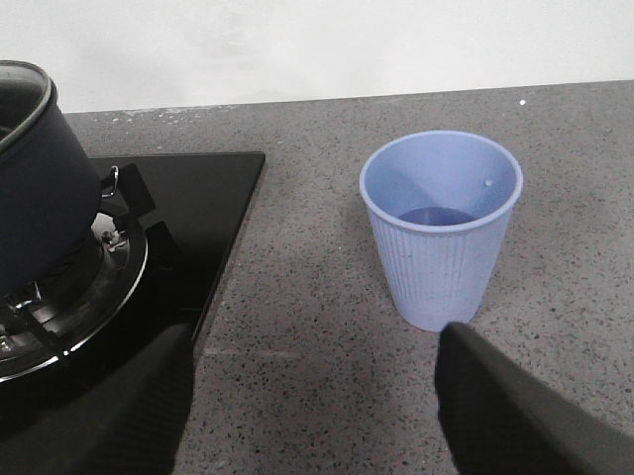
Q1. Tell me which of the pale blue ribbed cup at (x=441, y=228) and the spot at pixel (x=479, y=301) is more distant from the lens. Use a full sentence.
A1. Between the pale blue ribbed cup at (x=441, y=228) and the spot at pixel (x=479, y=301), the object deeper in the scene is the spot at pixel (x=479, y=301).

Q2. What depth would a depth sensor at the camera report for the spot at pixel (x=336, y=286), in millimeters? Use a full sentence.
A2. From the lens, the spot at pixel (x=336, y=286) is about 349 mm away.

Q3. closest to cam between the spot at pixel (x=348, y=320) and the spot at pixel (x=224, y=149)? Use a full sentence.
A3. In the comparison between the spot at pixel (x=348, y=320) and the spot at pixel (x=224, y=149), the closer to the camera is the spot at pixel (x=348, y=320).

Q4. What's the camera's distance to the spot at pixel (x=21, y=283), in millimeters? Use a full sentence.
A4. Measured from the camera, the spot at pixel (x=21, y=283) is 293 mm away.

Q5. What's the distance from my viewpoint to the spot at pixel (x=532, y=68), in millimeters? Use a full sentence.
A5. The spot at pixel (x=532, y=68) has a depth from the camera of 488 mm.

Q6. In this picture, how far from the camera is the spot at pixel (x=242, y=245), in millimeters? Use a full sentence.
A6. In camera coordinates, the spot at pixel (x=242, y=245) has a depth of 393 mm.

